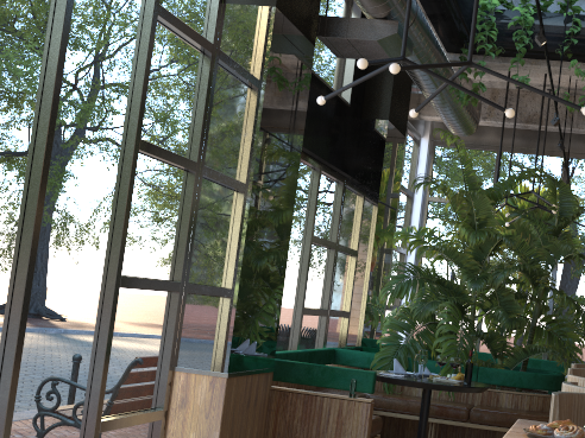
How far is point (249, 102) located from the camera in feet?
23.7

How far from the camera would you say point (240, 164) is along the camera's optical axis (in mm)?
7206

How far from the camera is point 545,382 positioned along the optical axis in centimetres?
1040

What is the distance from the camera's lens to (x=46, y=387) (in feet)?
18.8

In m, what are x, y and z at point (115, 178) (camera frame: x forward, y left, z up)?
(6.24, 1.01, 0.23)

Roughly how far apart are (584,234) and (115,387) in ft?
31.2

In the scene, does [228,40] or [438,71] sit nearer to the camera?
[228,40]

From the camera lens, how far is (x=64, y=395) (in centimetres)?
593

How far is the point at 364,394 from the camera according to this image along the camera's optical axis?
10179 mm

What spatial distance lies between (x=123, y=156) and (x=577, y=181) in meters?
9.68

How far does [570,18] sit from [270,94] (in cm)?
430

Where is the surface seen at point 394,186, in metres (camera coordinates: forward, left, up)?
(11.71, -1.13, 0.36)

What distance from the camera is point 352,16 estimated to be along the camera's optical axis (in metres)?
10.6

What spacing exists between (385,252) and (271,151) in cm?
440

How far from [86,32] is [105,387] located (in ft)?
6.64

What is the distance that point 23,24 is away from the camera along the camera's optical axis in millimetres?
5168

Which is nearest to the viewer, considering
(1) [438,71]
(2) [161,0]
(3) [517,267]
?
(2) [161,0]

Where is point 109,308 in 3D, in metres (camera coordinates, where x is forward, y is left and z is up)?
(6.23, 1.04, -0.51)

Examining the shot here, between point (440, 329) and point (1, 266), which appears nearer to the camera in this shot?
point (1, 266)

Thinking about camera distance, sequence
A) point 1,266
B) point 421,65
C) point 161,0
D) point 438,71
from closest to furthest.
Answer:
point 1,266 → point 421,65 → point 161,0 → point 438,71

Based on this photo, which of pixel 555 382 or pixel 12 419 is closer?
pixel 12 419

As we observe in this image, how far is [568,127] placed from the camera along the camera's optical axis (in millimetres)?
13831

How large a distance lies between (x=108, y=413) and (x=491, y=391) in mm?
6053
